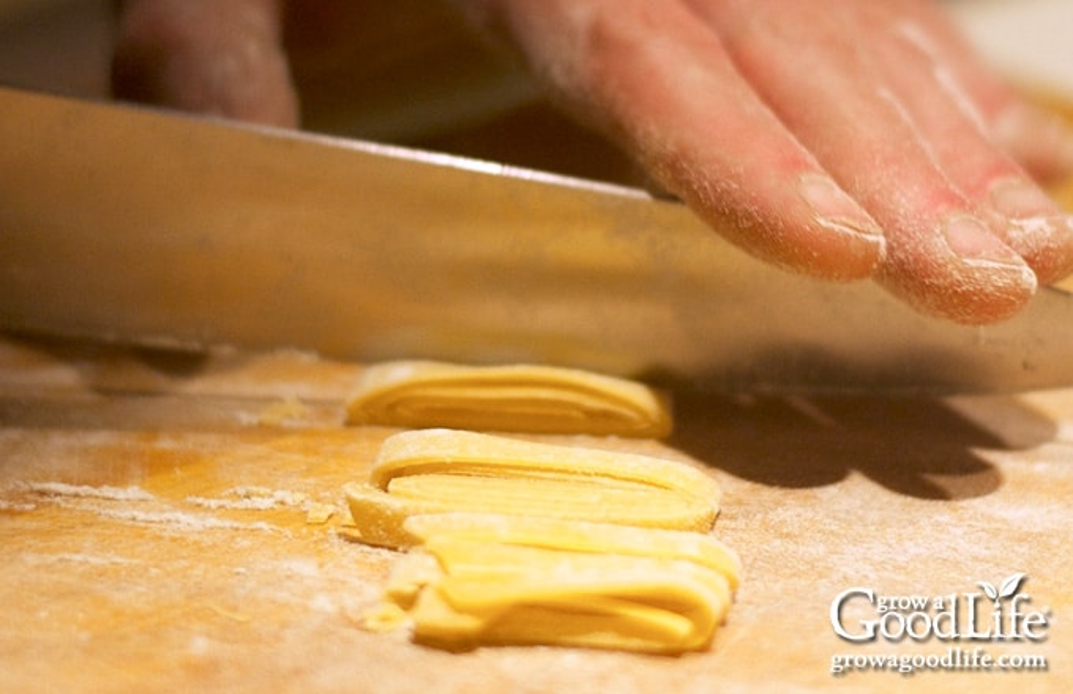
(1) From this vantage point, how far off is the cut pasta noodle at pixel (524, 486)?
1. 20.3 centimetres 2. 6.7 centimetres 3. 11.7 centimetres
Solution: 1
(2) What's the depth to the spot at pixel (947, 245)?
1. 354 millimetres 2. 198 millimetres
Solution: 2
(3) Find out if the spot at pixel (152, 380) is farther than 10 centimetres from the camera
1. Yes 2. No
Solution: 1
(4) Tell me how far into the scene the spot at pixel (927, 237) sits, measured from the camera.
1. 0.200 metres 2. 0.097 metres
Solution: 1
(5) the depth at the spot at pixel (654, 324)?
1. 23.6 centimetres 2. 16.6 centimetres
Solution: 1
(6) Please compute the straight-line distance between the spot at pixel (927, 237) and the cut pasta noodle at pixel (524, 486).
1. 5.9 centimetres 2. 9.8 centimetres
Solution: 1
